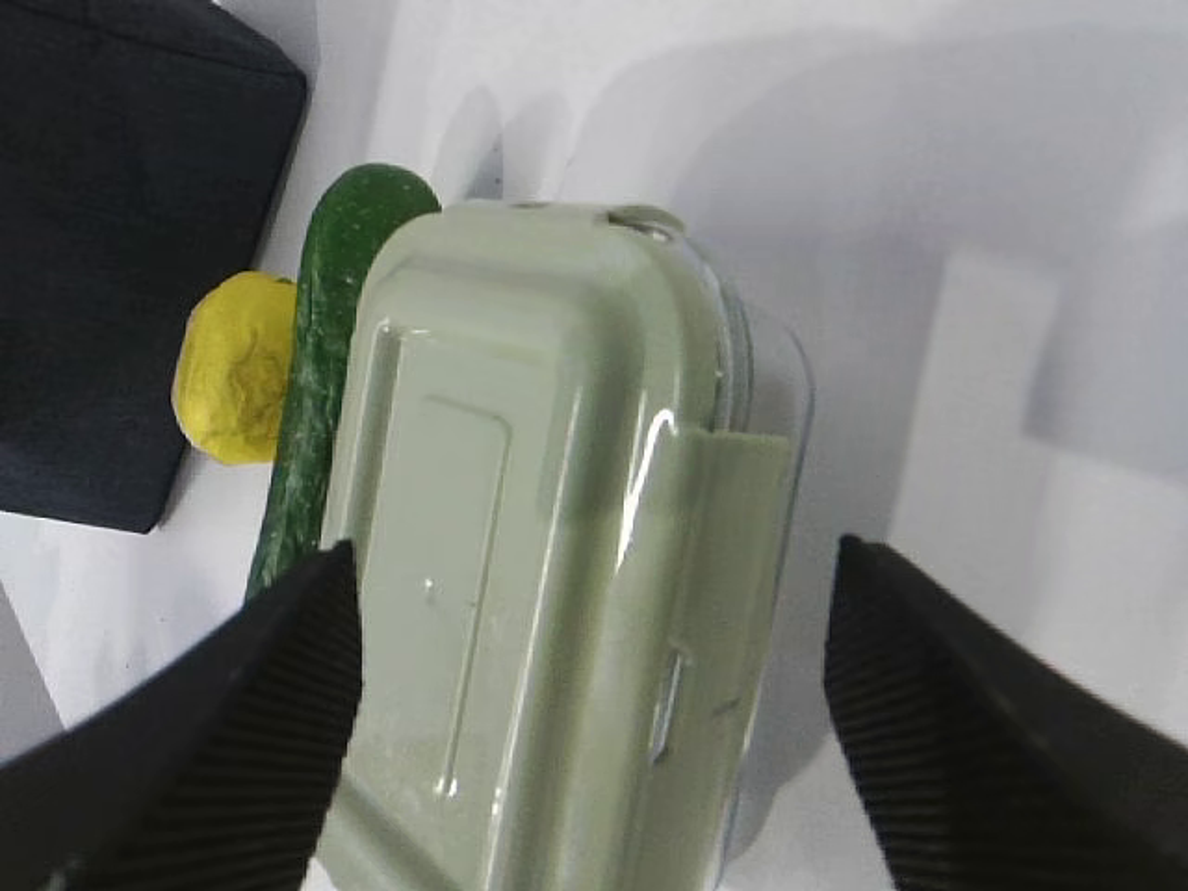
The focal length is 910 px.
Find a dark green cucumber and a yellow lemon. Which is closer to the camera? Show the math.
Dark green cucumber: at (374, 199), depth ≈ 24.8 cm
Yellow lemon: at (236, 348), depth ≈ 30.4 cm
Depths: 24.8 < 30.4
Closer: dark green cucumber
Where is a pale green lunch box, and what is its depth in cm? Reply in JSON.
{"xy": [567, 453], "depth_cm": 14.3}
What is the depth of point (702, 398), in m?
0.14
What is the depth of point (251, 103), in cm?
34.2
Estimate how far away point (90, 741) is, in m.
0.07
